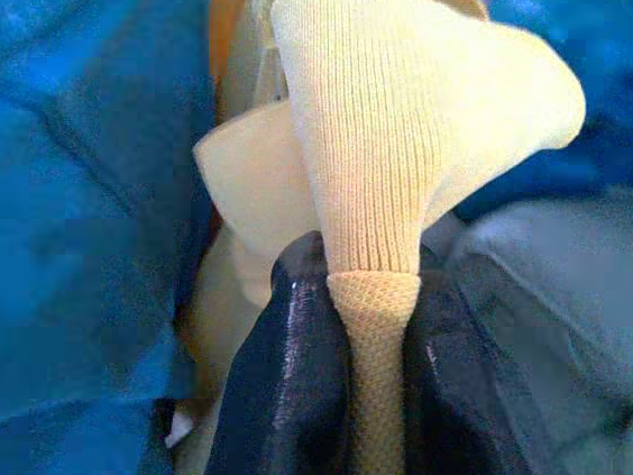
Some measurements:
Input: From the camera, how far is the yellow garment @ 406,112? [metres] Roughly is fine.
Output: 0.08 m
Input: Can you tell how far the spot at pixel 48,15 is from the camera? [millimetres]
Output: 160 mm
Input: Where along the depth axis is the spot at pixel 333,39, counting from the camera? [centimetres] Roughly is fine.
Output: 9 cm
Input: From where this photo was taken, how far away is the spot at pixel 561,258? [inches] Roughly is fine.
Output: 16 in
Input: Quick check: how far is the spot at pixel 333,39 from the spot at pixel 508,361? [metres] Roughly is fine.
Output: 0.07 m
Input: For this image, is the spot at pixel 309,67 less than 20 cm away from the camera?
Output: yep
